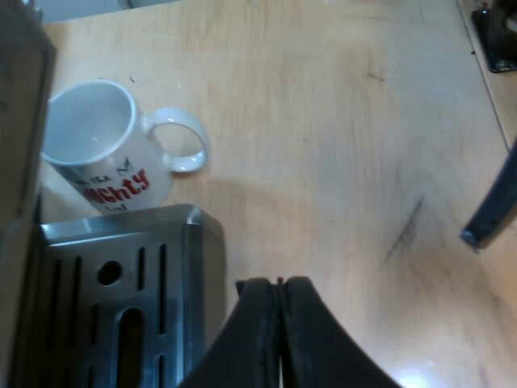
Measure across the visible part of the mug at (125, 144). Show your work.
Real span ≈ 11.2 cm
Edges: (66, 89), (169, 185)
Span in the image = √((169 − 66)² + (185 − 89)²) = 141 px
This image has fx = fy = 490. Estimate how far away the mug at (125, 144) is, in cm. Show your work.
Depth = focal length × real span ÷ span in the image = 490 × 11.2 ÷ 141 = 38.9 cm
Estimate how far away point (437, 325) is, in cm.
35.7
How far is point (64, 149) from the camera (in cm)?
39.4
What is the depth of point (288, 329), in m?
0.10
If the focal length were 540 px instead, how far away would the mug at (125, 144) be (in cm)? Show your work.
Depth = focal length × real span ÷ span in the image = 540 × 11.2 ÷ 141 = 42.9 cm
